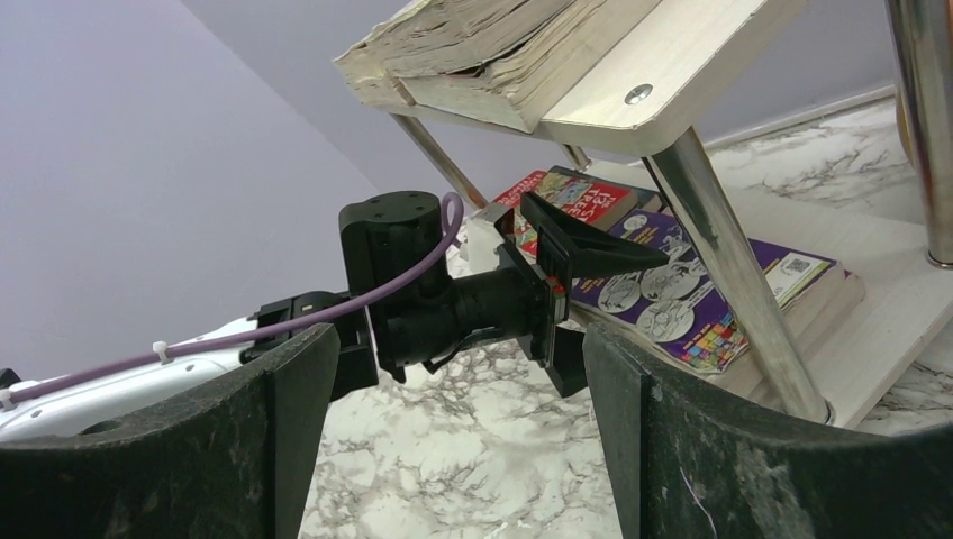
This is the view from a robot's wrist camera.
Compute the distance along the gripper's forward axis from the finger tips to the purple book. Tell me briefly.
=> 142 mm forward.
If I wanted my jaws lined up with the metal tube located at 680,167, how far would I slide sideways? Tell me briefly.
=> About 94 mm to the right.
Advance the TCP 200 mm along its approach direction: would it remain short of the metal tube located at 680,167? True or false?
=> false
